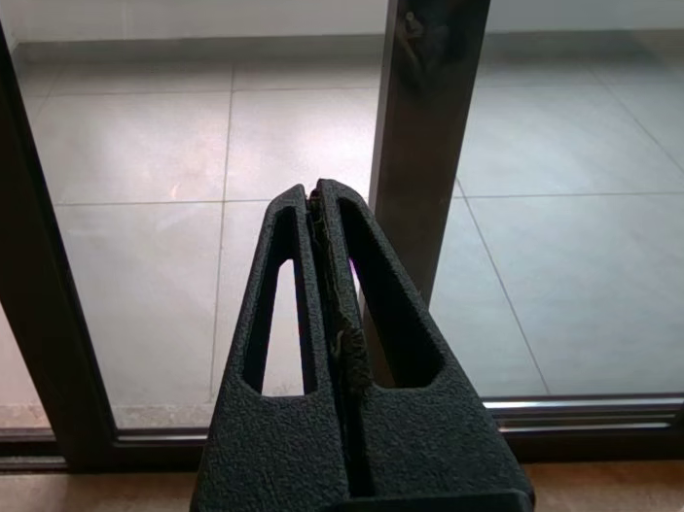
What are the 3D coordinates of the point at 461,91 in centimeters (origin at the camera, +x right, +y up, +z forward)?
(11.2, 15.8, 61.0)

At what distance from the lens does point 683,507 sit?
1.02m

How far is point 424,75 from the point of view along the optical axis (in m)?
0.59

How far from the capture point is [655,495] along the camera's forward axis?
1.03 metres

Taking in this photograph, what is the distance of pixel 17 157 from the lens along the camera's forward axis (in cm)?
56.8

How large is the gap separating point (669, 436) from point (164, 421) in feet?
2.57

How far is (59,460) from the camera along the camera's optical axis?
0.95m

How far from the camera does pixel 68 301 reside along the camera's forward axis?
70.0 cm

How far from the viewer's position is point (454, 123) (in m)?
0.63

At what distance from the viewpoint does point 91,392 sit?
0.81 m

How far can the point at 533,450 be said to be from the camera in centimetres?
103.3

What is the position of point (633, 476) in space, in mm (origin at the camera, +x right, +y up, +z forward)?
(448, -343, 1052)

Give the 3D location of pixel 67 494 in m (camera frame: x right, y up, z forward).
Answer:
(-0.419, -0.366, 0.923)
